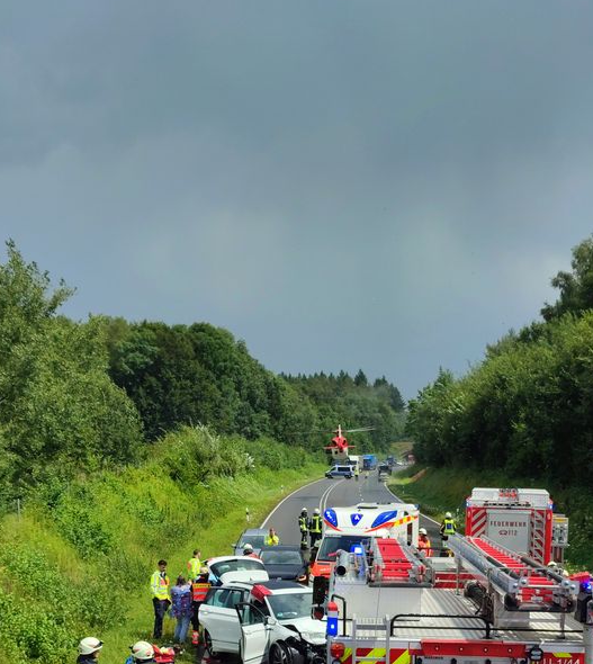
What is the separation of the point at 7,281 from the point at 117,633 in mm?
18556

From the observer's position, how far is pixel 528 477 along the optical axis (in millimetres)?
43689

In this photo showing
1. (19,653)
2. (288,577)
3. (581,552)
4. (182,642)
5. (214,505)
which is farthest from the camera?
(214,505)

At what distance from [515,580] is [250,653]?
845cm

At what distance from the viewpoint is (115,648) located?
16.4 meters

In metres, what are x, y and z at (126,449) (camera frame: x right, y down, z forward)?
(-10.41, 7.27, 56.95)

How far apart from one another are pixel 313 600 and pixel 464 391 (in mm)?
47724

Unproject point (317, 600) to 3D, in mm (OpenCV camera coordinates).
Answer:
(380, 4788, 16196)

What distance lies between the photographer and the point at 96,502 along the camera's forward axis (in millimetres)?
27934

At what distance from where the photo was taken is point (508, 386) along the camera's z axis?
4940 cm

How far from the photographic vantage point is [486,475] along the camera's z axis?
5234 cm

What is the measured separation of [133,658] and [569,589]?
483 centimetres

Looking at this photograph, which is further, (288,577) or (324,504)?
(324,504)

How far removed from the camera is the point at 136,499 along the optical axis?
32.4 metres

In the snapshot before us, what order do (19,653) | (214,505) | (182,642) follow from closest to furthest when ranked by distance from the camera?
(19,653) → (182,642) → (214,505)

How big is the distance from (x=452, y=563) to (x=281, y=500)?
49.6 metres

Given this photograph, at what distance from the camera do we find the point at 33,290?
110ft

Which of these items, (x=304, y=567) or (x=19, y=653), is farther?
(x=304, y=567)

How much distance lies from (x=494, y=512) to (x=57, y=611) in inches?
365

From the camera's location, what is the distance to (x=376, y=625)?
790 centimetres

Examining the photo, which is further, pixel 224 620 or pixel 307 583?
pixel 307 583

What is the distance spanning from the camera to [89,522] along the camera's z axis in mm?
24423

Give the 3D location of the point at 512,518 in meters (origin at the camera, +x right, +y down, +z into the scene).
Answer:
(4.70, 4.05, 19.76)
